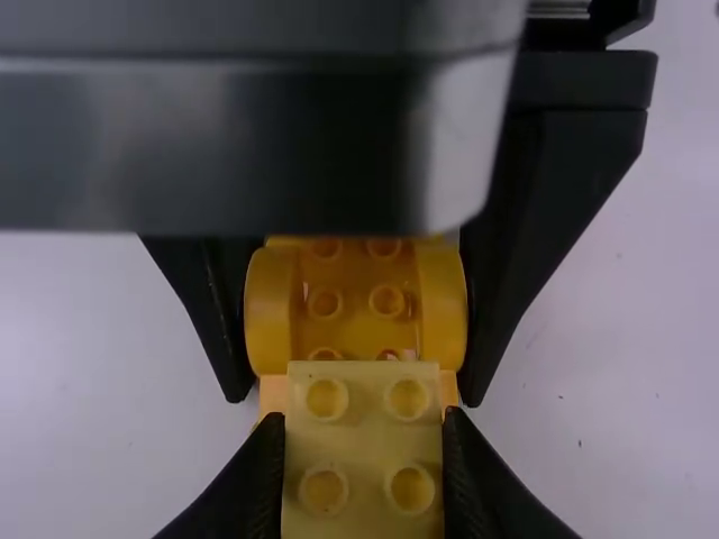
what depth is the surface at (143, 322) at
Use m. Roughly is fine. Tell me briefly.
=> The surface at (143, 322) is at a depth of 0.14 m.
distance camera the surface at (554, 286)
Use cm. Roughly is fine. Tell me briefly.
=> From the viewpoint of this photo, the surface at (554, 286) is 14 cm away.
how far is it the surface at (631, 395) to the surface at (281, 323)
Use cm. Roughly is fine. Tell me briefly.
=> The straight-line distance between the surface at (631, 395) and the surface at (281, 323) is 11 cm.
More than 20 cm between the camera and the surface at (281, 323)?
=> no
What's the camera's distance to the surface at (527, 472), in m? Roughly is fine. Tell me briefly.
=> Looking through the camera, the surface at (527, 472) is about 0.13 m away.
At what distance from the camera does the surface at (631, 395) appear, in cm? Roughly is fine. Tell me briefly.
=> Along the camera's viewing axis, the surface at (631, 395) is 13 cm out.
